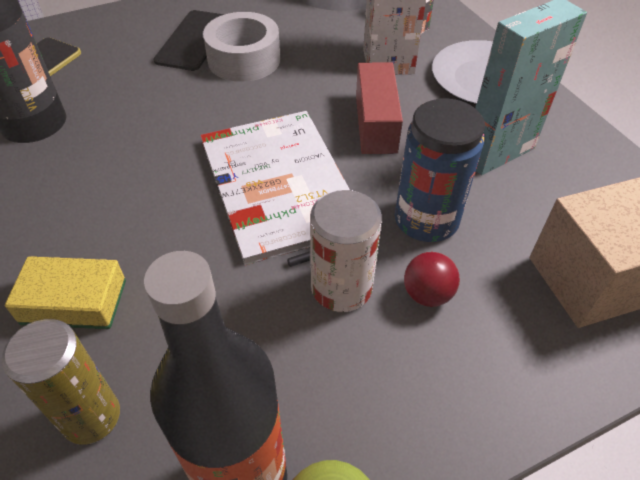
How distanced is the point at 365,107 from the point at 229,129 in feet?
0.599

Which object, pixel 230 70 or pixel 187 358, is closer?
pixel 187 358

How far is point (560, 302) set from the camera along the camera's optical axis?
61.1 cm

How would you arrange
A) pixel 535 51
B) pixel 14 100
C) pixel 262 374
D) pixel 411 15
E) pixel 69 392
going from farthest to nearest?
pixel 411 15, pixel 14 100, pixel 535 51, pixel 69 392, pixel 262 374

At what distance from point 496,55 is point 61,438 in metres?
0.577

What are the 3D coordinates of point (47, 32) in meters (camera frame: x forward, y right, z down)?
(0.937, -0.443, -0.337)

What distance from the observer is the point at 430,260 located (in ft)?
1.891

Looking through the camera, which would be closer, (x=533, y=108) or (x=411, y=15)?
(x=533, y=108)

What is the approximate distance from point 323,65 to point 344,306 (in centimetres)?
44.4

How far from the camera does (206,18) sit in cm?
94.9

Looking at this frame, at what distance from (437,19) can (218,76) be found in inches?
15.12

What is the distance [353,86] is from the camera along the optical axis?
84.8cm

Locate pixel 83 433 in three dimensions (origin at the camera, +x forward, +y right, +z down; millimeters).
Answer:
(493, -202, 166)

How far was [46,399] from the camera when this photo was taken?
1.431 feet

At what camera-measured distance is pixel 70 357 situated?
1.398 ft

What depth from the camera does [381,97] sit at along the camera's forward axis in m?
0.741

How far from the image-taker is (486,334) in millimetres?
588
